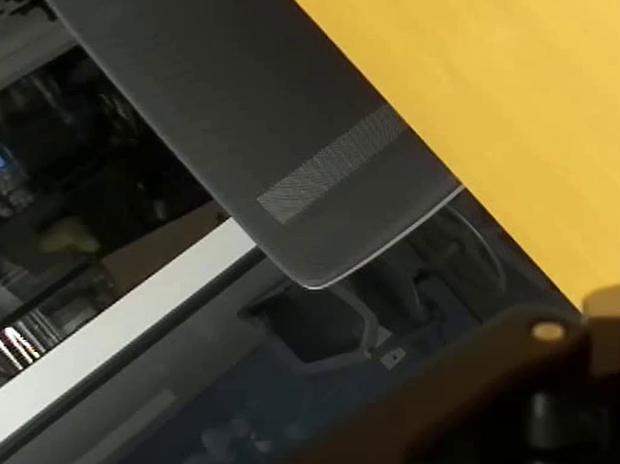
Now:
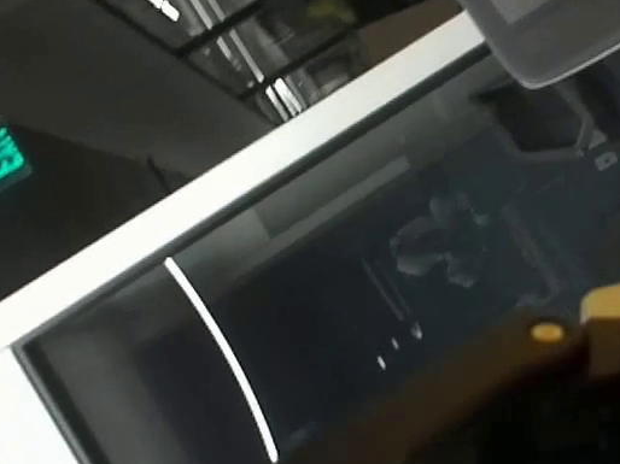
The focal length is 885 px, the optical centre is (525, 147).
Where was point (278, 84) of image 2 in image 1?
[7, 331]
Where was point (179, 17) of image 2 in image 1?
out of view
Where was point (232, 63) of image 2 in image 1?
out of view
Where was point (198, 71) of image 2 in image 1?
out of view
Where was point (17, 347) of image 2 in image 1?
out of view
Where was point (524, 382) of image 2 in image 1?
on the gripper
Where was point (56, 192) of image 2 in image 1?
out of view
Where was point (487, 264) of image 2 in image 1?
out of view
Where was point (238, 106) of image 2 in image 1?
out of view
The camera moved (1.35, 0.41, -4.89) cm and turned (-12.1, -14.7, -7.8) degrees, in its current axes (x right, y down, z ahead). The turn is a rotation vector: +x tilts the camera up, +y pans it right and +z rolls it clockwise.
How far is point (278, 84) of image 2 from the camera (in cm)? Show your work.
Match in image 1: (7, 331)
Lens distortion: small
Without the rotation = (7, 331) rotated by (12.1, 14.7, 7.8) degrees = (276, 83)
Parallax in x = 276 - 278 = -2 px, too small to triangulate
Depth: about 445.8 cm
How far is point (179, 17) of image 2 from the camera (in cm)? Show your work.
Match in image 1: out of view, so can't triangulate
Depth: about 429.1 cm
